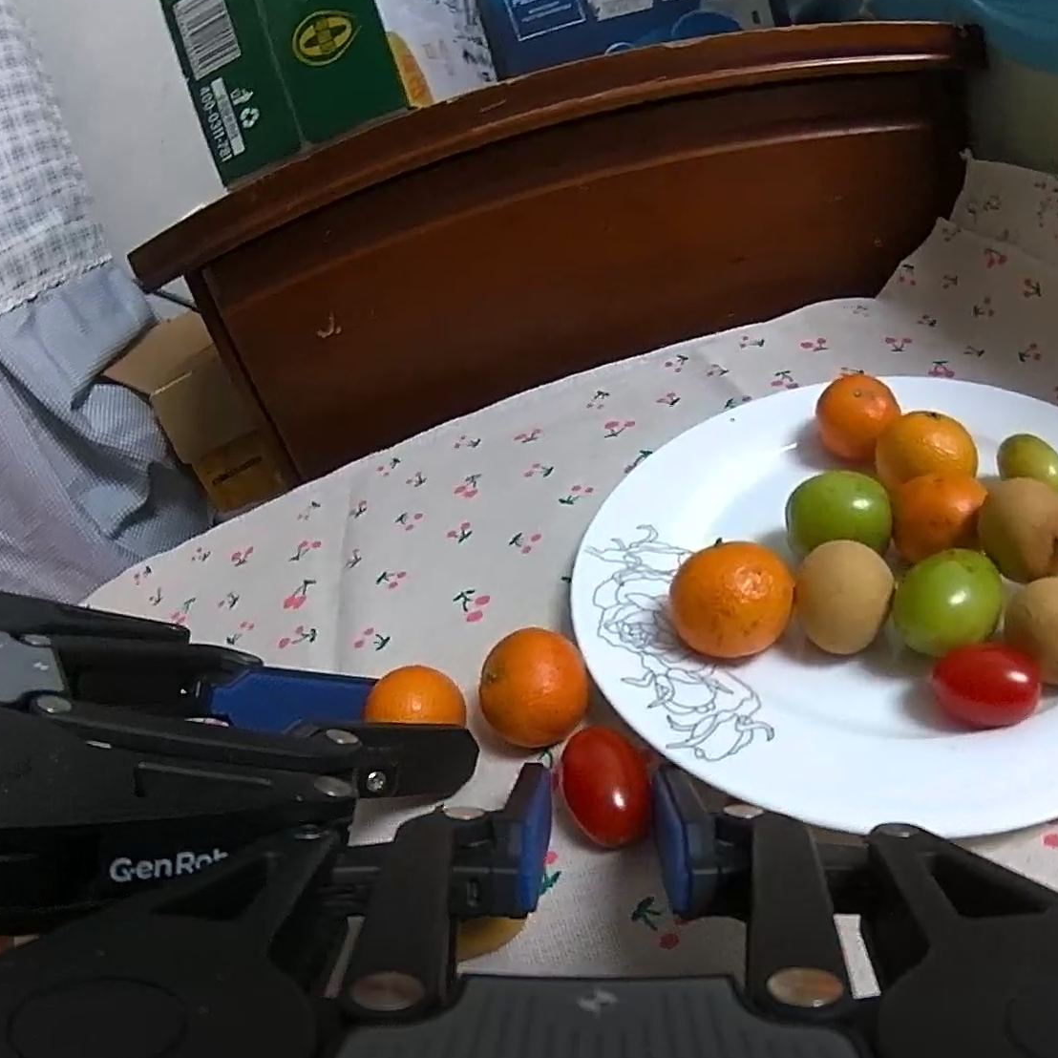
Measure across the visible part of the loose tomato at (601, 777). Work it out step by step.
True size ≈ 2.9 cm
Edge pixels: (593, 726), (614, 849)
Size in pixels = √((614 - 593)² + (849 - 726)²) = 125 px
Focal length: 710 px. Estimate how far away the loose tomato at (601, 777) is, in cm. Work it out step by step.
Depth = focal length × true size / size in pixels = 710 × 2.9 / 125 = 16.5 cm
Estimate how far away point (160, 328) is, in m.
0.587
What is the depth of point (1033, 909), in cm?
6.4
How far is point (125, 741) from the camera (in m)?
0.102
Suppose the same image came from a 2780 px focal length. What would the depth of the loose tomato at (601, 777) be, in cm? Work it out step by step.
Depth = focal length × true size / size in pixels = 2780 × 2.9 / 125 = 64.5 cm
